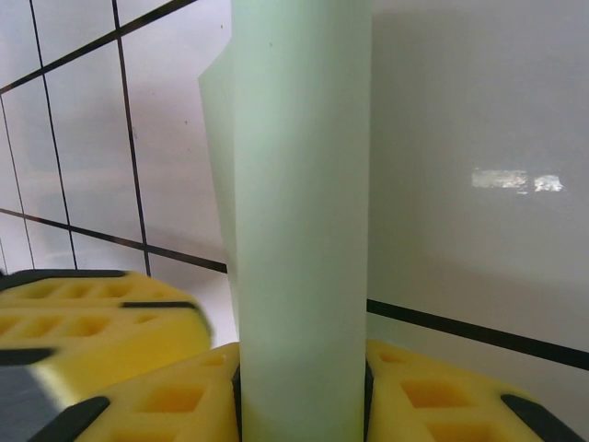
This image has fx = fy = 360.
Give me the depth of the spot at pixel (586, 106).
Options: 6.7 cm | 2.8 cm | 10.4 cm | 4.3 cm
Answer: 6.7 cm
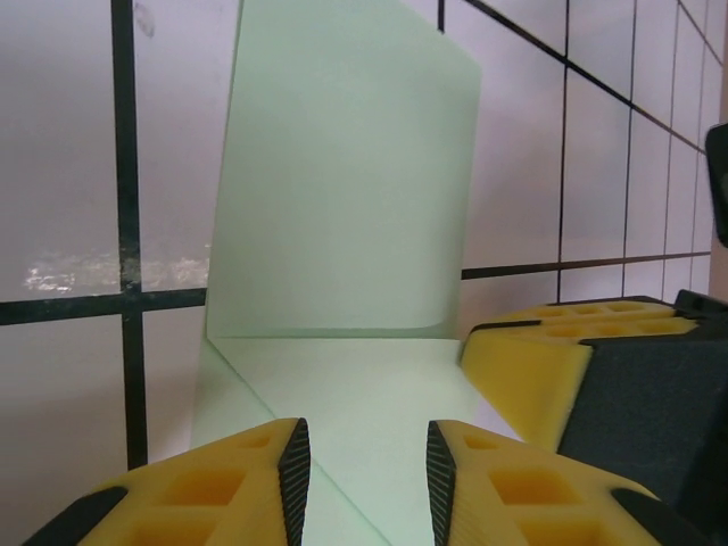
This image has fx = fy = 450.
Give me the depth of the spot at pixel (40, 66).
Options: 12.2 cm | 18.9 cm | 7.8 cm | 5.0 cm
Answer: 7.8 cm
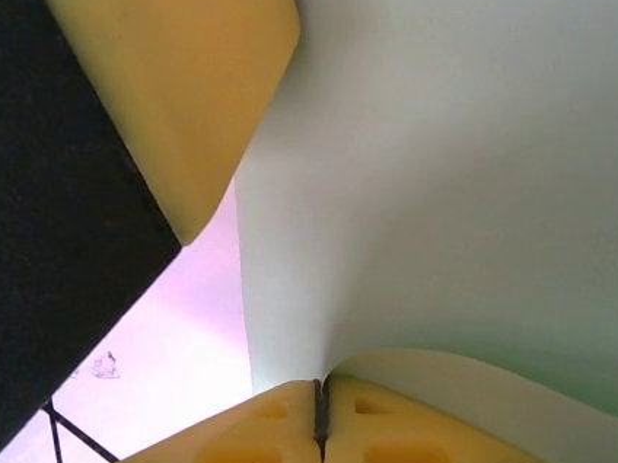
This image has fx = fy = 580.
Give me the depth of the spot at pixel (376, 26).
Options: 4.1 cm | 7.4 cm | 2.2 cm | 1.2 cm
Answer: 7.4 cm
